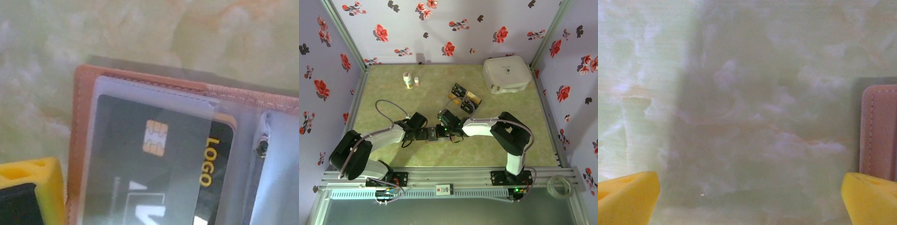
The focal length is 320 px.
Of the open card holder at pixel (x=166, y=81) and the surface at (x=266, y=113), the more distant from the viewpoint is the open card holder at pixel (x=166, y=81).
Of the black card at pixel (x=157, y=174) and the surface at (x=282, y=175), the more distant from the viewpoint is the black card at pixel (x=157, y=174).
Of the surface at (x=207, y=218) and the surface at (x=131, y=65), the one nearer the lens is the surface at (x=207, y=218).
